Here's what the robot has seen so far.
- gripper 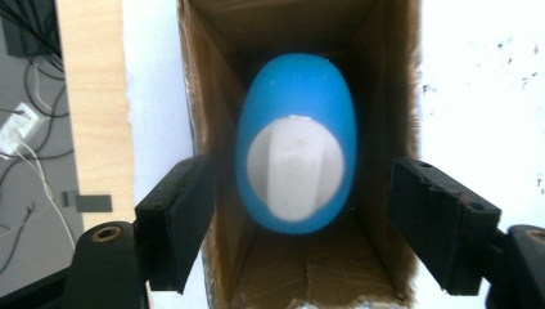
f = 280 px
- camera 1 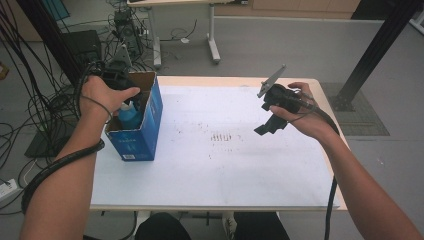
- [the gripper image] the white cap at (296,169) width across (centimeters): 3
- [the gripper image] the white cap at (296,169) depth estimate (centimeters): 9
